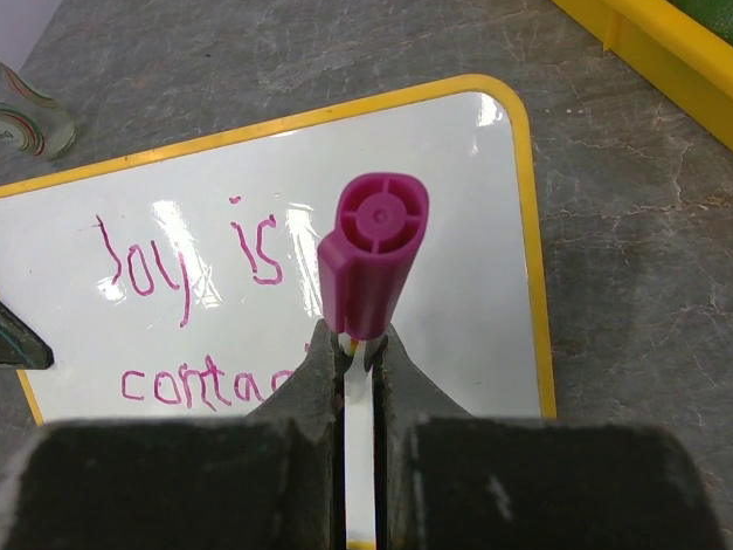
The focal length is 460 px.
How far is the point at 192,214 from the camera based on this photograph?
0.209 m

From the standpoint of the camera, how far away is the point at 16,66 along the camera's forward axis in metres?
0.630

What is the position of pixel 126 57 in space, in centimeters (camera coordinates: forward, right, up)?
(52.9, -27.9, 25.3)

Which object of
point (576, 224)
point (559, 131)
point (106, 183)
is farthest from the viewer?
point (559, 131)

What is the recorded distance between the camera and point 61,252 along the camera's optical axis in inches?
9.42

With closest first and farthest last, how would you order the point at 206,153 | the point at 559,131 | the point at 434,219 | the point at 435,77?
the point at 434,219 < the point at 206,153 < the point at 559,131 < the point at 435,77

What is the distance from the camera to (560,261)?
27.0 cm

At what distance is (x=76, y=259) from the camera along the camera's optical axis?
0.237 meters

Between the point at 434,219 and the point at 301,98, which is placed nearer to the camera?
the point at 434,219

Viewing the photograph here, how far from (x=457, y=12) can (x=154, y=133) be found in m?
0.308

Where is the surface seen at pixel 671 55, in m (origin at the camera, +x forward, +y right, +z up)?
(0.250, 0.169, 0.121)

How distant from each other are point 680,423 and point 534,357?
0.107 metres

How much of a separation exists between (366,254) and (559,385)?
0.222 metres

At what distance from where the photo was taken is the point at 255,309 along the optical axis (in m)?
0.212

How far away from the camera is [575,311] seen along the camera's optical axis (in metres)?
0.257

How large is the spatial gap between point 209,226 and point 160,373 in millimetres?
90

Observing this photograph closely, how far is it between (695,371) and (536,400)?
0.108m

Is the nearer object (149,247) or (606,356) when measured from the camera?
(149,247)

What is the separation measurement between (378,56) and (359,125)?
244mm

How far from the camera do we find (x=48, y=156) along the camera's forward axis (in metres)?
0.496

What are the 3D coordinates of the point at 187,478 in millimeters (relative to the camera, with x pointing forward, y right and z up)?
(33, -13, -15)

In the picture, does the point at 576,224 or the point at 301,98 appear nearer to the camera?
the point at 576,224

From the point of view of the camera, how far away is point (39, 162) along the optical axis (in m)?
0.516
